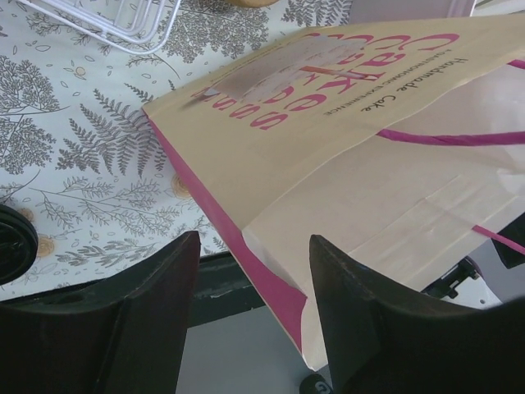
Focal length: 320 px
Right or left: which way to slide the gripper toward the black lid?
The answer is left.
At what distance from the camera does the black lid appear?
The depth is 30.7 centimetres.
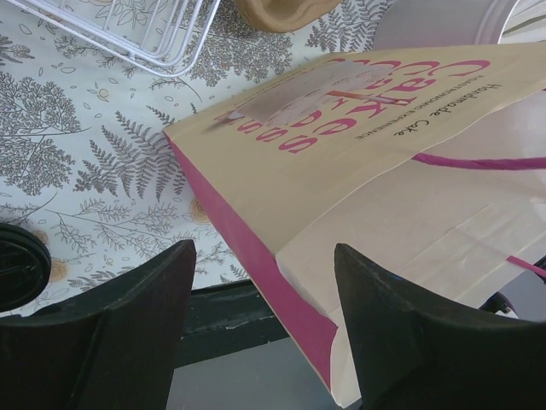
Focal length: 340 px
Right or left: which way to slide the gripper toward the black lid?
The answer is left.
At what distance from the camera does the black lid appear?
The depth is 30.7 centimetres.
